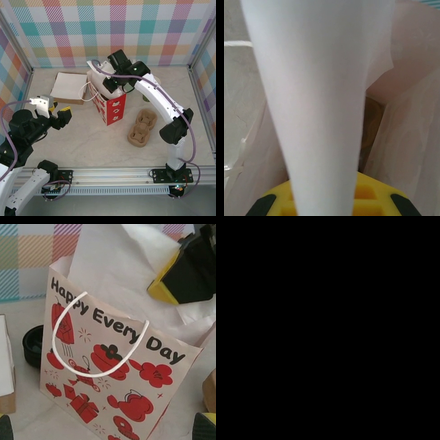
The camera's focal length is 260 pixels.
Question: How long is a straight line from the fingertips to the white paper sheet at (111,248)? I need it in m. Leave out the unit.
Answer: 0.232

